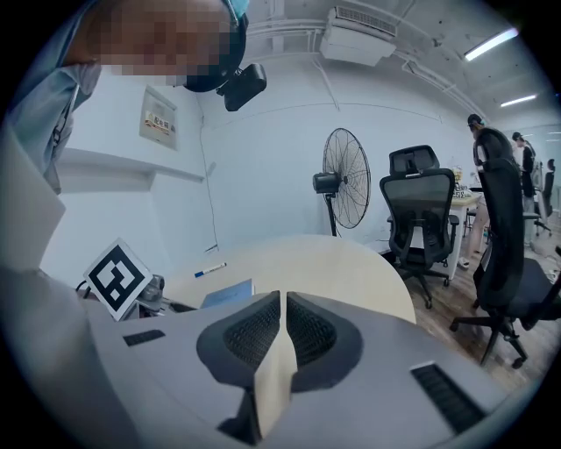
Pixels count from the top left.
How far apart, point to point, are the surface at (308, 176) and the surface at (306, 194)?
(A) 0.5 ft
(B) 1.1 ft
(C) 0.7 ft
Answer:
C
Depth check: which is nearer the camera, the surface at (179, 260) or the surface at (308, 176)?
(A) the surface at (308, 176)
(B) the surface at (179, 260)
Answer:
B
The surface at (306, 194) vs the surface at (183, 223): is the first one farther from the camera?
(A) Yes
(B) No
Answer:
A
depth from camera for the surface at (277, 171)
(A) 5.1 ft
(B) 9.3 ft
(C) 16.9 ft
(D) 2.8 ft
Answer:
A
